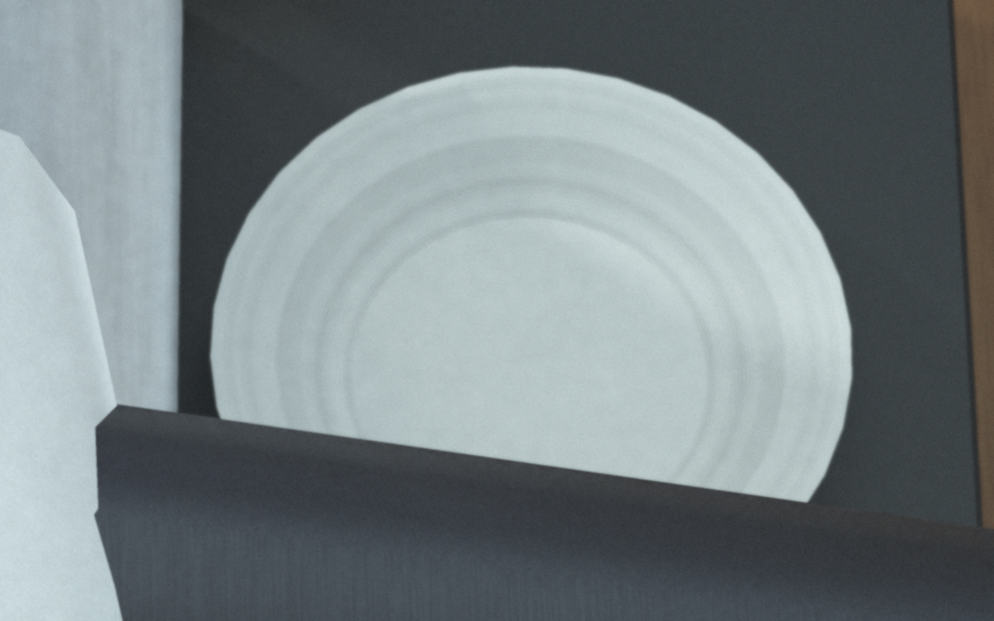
What's the depth to the plate at column 541, row 289?

94.0 cm

What's the depth to the point at column 642, row 13?

98.5 cm

What's the depth to the point at column 680, row 471?

91.6 cm

What's the depth to the point at column 379, row 279?

94.0 cm

What's the depth to the point at column 533, row 313?

93.7 cm

What's the depth to the point at column 812, row 316?

92.1 cm

What's the camera's distance to the point at column 722, row 262?

93.8 cm

How far from the point at column 812, row 316 is the plate at column 541, row 289?

7.3 cm

